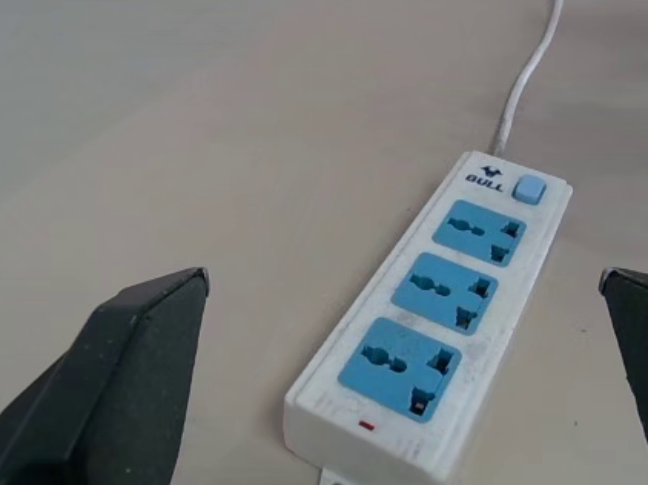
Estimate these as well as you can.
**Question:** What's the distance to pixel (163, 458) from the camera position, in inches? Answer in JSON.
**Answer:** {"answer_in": 3.2}

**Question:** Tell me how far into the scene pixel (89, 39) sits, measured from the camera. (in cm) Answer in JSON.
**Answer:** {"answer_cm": 47.7}

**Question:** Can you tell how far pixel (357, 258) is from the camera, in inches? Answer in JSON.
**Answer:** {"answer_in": 11.8}

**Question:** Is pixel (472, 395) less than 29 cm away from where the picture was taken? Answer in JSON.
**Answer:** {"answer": true}

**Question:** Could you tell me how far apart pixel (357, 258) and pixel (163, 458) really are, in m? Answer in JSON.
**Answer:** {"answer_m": 0.222}

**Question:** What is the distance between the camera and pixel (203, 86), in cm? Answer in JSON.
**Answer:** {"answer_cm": 42.5}

